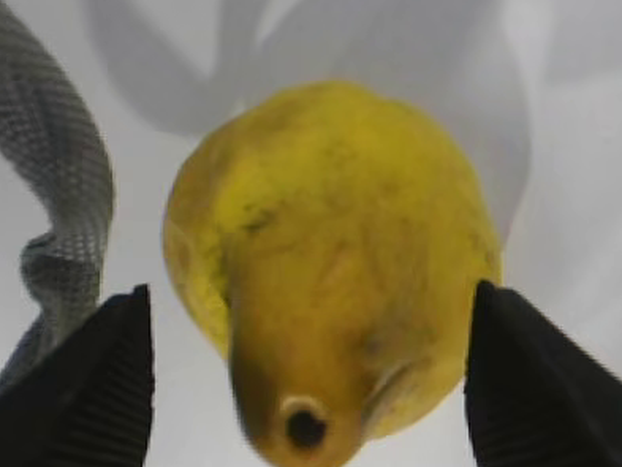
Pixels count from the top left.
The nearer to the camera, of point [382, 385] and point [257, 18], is point [382, 385].
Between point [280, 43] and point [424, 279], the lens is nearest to point [424, 279].
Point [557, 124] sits 7.7 inches from the camera.
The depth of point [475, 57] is 7.8 inches.
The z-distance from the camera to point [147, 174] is 8.4 inches.
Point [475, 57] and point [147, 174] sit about 3.7 inches from each other.
